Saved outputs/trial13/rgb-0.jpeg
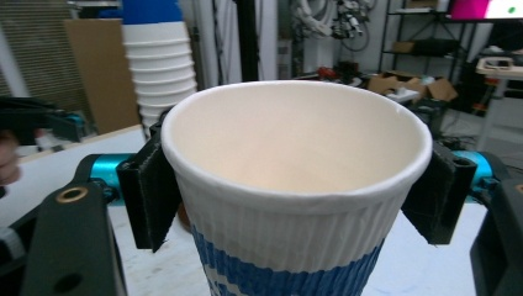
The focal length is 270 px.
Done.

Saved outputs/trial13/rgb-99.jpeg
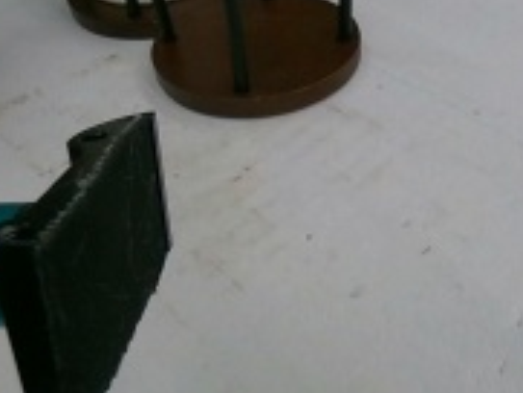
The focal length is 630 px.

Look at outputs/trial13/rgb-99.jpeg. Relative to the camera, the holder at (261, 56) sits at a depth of 31.3 centimetres.
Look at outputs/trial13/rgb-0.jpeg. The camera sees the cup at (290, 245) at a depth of 5.8 centimetres.
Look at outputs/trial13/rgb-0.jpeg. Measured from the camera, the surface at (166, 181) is 8.5 centimetres away.
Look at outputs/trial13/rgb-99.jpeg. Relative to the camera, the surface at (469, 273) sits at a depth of 21.8 centimetres.
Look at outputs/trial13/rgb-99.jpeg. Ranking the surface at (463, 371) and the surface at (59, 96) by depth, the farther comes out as the surface at (59, 96).
